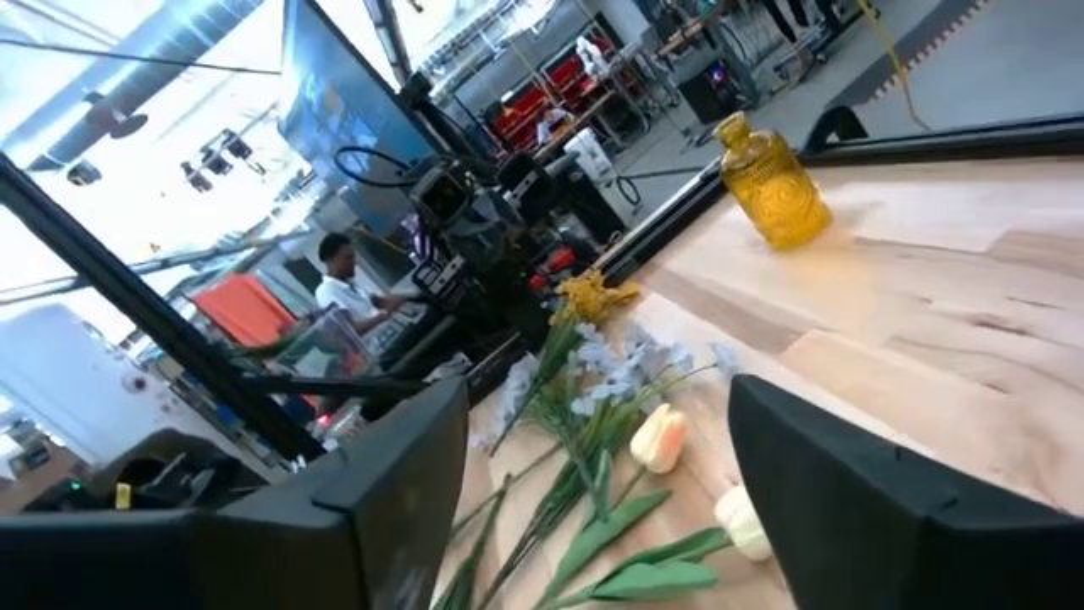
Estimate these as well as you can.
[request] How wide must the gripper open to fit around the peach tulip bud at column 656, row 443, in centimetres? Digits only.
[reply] 3.2
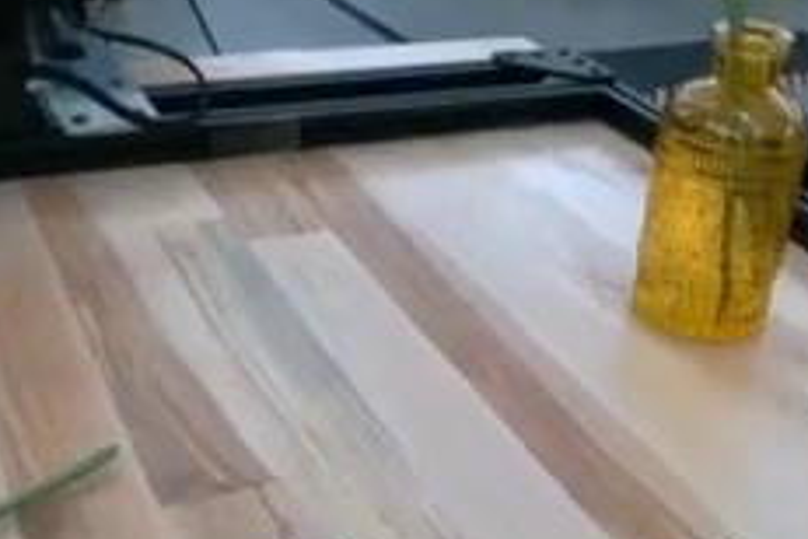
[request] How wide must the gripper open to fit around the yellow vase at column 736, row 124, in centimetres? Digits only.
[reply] 6.1
